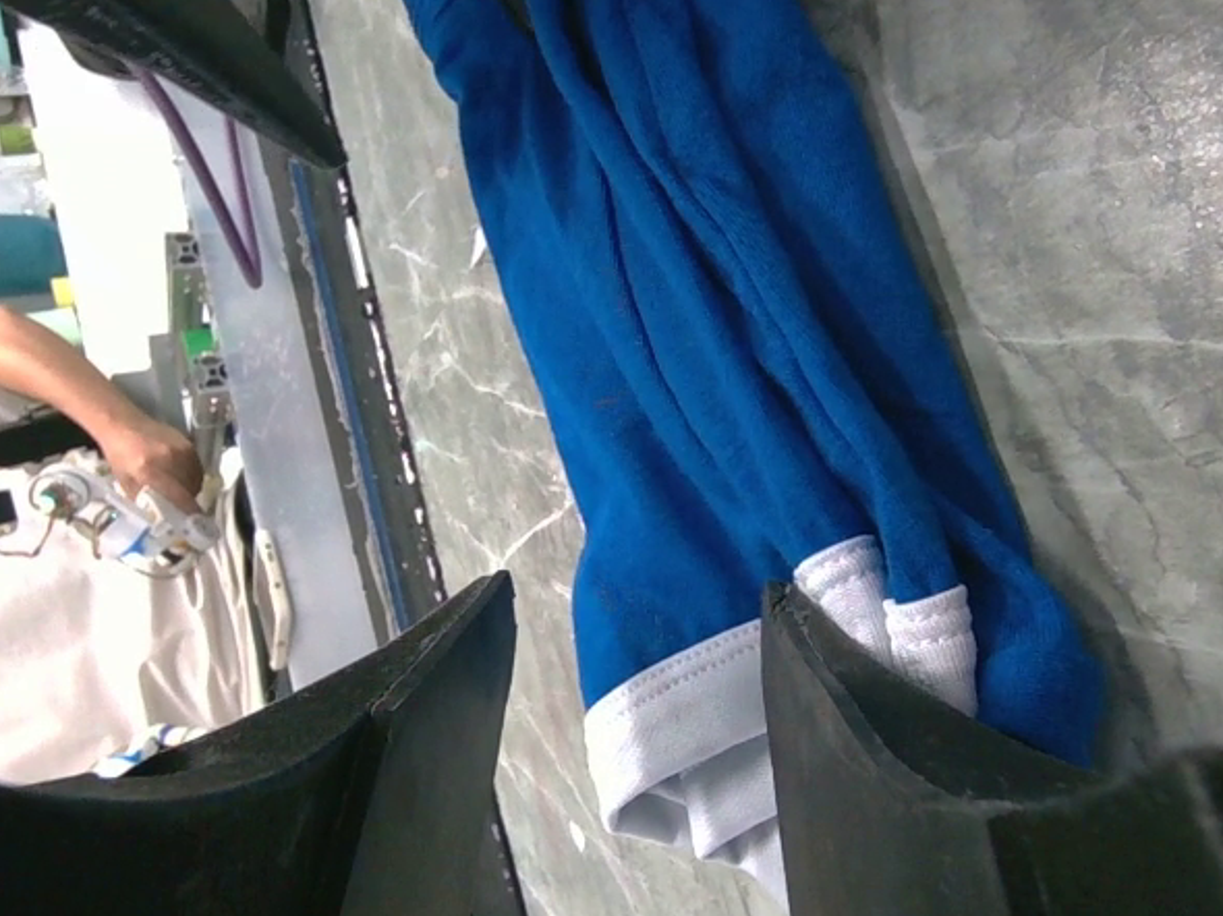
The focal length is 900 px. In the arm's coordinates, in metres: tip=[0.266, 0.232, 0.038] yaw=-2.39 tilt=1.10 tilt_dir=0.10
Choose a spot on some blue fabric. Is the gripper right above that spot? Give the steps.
Blue fabric: at (720, 305)
Spot straight below the gripper: (668, 590)
Gap right in the picture ≈ 0.006 m
Gap up in the picture ≈ 0.048 m
Picture right, in the arm's axes = (cos(yaw), sin(yaw)) = (cos(-2.39), sin(-2.39)) = (-0.731, -0.683)
Picture up, in the arm's axes = (-sin(yaw), cos(yaw)) = (0.683, -0.731)
Move = gap right × picture right + gap up × picture up = 0.006 × (-0.731, -0.683) + 0.048 × (0.683, -0.731) = (0.028, -0.039) m
New position = tip + move = (0.266, 0.232) + (0.028, -0.039) = (0.294, 0.193) m
Length of the move = √(0.028² + (-0.039)²) = 0.048 m
Lined up (within 0.02 m)? 0.048 ≥ 0.02, so no
